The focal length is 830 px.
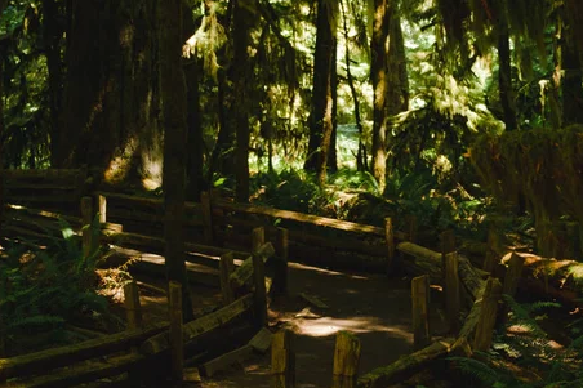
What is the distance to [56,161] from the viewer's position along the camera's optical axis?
21.2 m

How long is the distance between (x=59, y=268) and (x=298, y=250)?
5.47m

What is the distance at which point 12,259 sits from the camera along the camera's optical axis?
13430mm

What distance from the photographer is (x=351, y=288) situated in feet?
47.9

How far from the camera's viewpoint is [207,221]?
17.4 meters

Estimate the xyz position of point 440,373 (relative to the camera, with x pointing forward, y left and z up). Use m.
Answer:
(8.79, -1.58, -1.91)

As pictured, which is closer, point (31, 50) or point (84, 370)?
point (84, 370)

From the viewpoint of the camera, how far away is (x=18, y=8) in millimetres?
26361

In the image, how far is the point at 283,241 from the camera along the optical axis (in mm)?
13649

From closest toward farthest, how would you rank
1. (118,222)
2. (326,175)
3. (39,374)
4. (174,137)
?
1. (39,374)
2. (174,137)
3. (118,222)
4. (326,175)

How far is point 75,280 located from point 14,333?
1838mm

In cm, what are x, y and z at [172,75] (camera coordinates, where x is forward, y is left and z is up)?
(983, 142, 141)

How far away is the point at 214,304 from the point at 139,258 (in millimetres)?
3012

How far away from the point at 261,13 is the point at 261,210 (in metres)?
4.32

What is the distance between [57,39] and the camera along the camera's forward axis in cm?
2146

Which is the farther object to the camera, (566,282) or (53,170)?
(53,170)

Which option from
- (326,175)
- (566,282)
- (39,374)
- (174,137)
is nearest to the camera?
(39,374)

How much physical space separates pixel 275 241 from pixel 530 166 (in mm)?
4924

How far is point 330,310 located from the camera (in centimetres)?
1315

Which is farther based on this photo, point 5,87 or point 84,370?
point 5,87

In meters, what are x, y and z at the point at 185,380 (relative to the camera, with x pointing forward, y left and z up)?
(9.47, 1.23, -2.16)

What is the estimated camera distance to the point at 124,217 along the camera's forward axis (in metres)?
18.3

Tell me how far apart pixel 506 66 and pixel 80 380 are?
1506 centimetres
